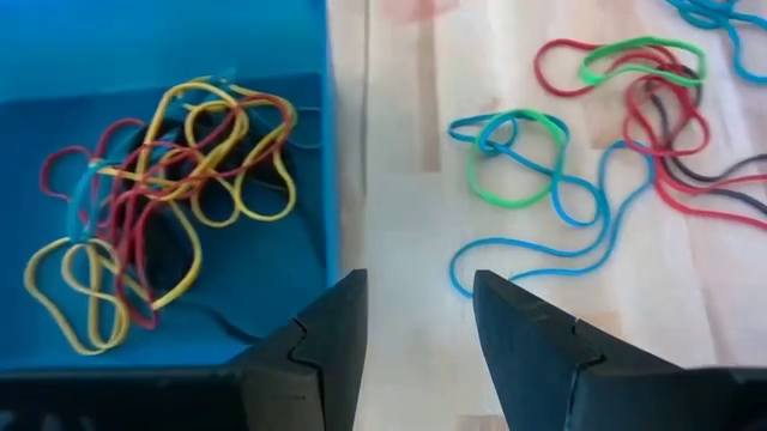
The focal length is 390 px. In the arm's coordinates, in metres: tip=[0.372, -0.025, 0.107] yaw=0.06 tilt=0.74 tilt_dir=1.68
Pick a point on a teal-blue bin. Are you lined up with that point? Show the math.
Teal-blue bin: at (97, 54)
Going straight down, the gripper lands at: (415, 328)
Error right in the image: about -0.179 m
Error up in the image: about 0.147 m
Image right, in the arm's axes = (cos(yaw), sin(yaw)) = (cos(0.06), sin(0.06)) = (0.998, 0.060)
Image up, in the arm's axes = (-sin(yaw), cos(yaw)) = (-0.060, 0.998)
Move = error right * image right + error up * image up = -0.179 * (0.998, 0.060) + 0.147 * (-0.060, 0.998) = (-0.187, 0.136) m
Goal = tip + move = (0.372, -0.025) + (-0.187, 0.136) = (0.185, 0.111) m
Length of the move = sqrt((-0.187)^2 + 0.136^2) = 0.231 m
Lined up (within 0.02 m)? 0.231 >= 0.02, so no
